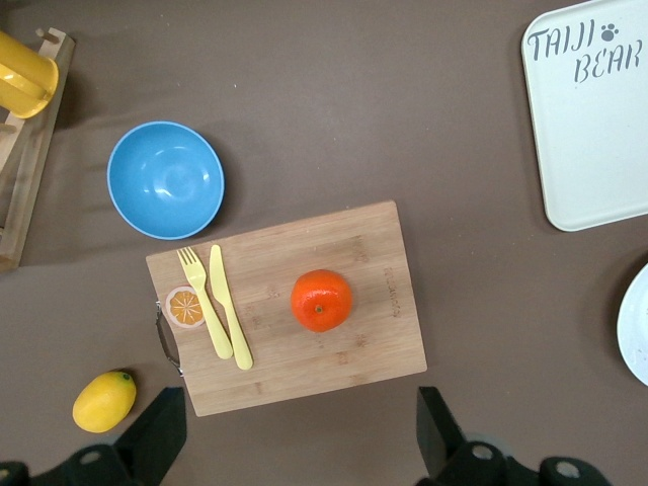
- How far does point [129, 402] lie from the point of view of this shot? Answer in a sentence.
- The depth is 52.8cm.
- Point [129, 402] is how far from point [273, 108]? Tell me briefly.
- Close to 43.4cm.
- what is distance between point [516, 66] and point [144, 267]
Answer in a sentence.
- My estimate is 53.9cm.
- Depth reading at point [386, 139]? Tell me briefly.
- Close to 49.1cm.
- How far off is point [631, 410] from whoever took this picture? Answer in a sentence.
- It's 55.5cm away.
